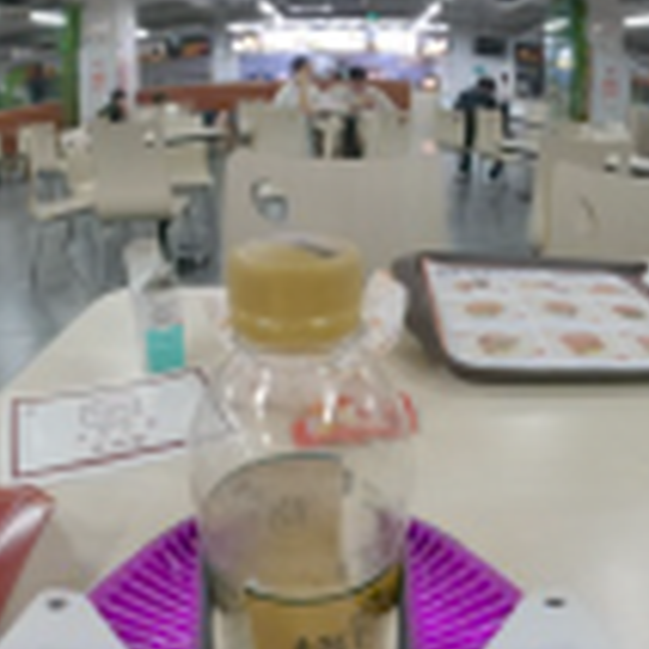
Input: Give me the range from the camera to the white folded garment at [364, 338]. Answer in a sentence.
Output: This photo doesn't show any white folded garment.
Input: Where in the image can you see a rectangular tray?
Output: [584, 321]
